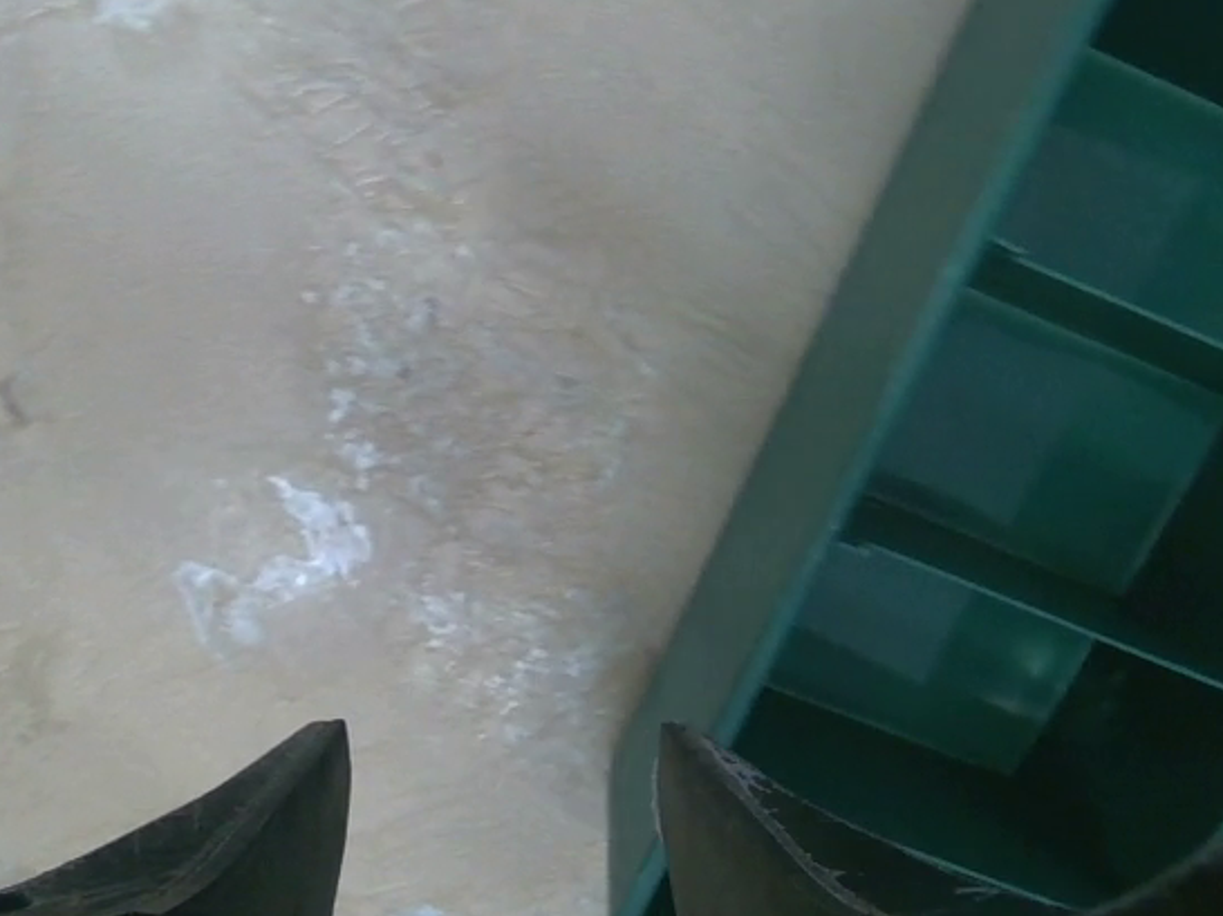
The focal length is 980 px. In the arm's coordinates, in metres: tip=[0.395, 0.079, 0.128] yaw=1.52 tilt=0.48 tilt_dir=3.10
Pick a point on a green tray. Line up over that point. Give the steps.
Green tray: pixel (1083, 711)
Where the gripper would land: (504, 514)
Offset right in the picture ≈ 0.155 m
Offset up in the picture ≈ -0.050 m
Picture right, in the arm's axes = (cos(yaw), sin(yaw)) = (cos(1.52), sin(1.52)) = (0.051, 0.999)
Picture up, in the arm's axes = (-sin(yaw), cos(yaw)) = (-0.999, 0.051)
Move = offset right × picture right + offset up × picture up = 0.155 × (0.051, 0.999) + (-0.050) × (-0.999, 0.051) = (0.058, 0.152) m
Goal = tip + move = (0.395, 0.079) + (0.058, 0.152) = (0.453, 0.231) m
Length of the move = √(0.058² + 0.152²) = 0.163 m
Lined up to begin with (within 0.02 m)? 0.163 ≥ 0.02, so no
